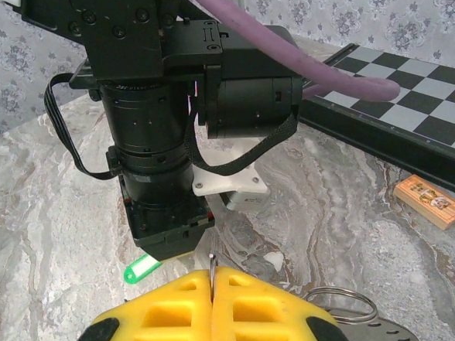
### After a horizontal flip of this frame, like a selfie preview, where would the chessboard at pixel (416, 123) appear: right or left?
(1) left (2) right
1

### Which word, left or right, makes 'the grey perforated disc is not to the ___ of the gripper' true from the camera's view?
(1) left (2) right
1

### Suppose you trimmed away the left half of the picture. Would most of the chessboard at pixel (416, 123) remain?
(1) no (2) yes
2

